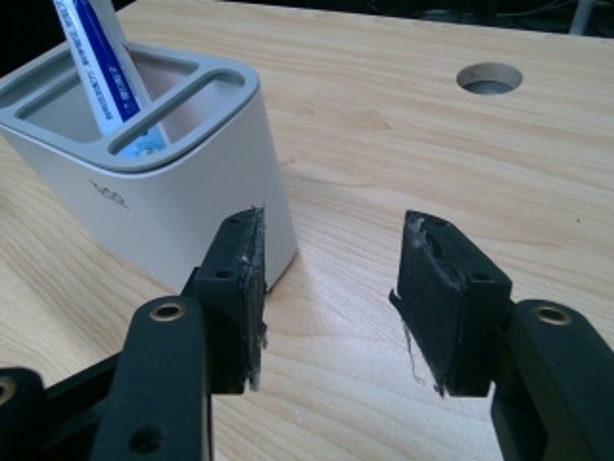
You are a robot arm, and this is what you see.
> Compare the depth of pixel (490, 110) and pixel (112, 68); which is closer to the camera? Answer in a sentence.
Of pixel (490, 110) and pixel (112, 68), the lower depth value goes to pixel (112, 68).
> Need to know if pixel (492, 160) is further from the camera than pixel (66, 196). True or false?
True.
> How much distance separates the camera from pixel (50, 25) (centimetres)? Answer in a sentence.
Measured from the camera, pixel (50, 25) is 65.4 cm away.
